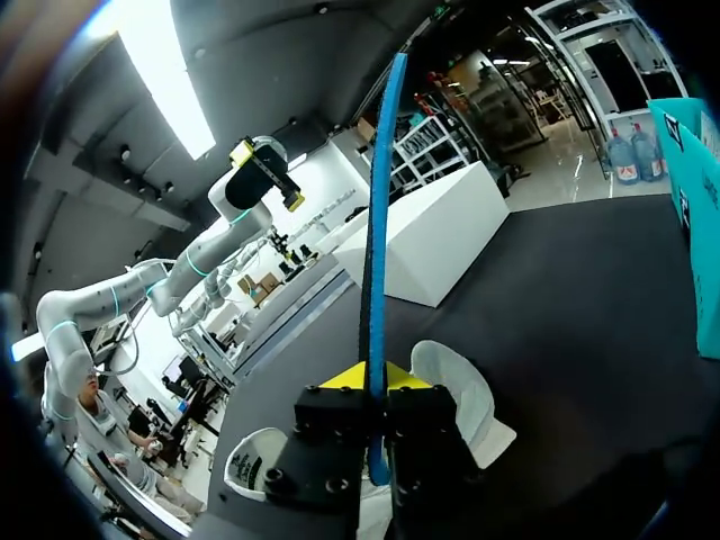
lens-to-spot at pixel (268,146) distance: 0.31m.
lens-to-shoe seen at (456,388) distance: 0.15m.
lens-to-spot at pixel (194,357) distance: 1.48m.
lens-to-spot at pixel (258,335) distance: 1.29m.
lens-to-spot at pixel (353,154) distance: 4.66m.
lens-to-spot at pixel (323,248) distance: 2.45m.
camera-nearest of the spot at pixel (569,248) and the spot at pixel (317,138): The spot at pixel (569,248).
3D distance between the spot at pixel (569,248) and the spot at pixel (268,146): 0.49m.
